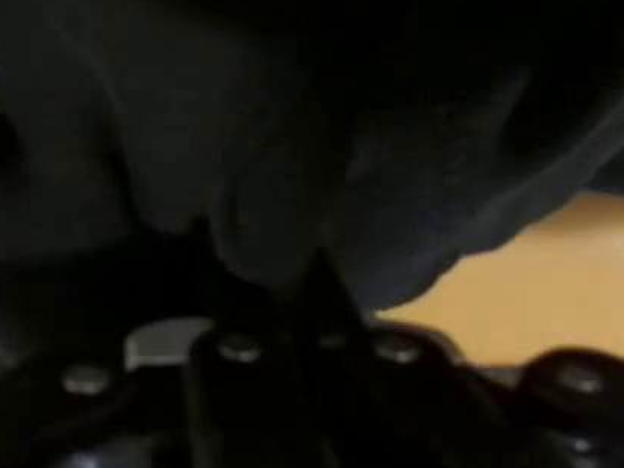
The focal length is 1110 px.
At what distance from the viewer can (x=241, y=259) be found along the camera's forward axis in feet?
0.513

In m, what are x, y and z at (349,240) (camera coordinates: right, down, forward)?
(0.005, 0.001, 0.172)

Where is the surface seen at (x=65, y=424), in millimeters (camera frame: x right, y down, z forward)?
(-25, 20, 112)

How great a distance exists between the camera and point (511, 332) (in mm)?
697

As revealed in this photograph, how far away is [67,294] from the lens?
0.530 feet

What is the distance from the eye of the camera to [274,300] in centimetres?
15.5

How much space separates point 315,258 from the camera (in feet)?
0.522

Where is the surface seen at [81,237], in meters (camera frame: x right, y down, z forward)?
(-0.034, 0.001, 0.160)

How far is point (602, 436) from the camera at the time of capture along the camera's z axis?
0.125 m

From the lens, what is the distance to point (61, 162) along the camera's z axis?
157 mm

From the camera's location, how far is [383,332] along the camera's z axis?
140mm

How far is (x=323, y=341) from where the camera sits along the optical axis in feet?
0.471

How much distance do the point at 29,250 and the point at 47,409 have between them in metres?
0.051
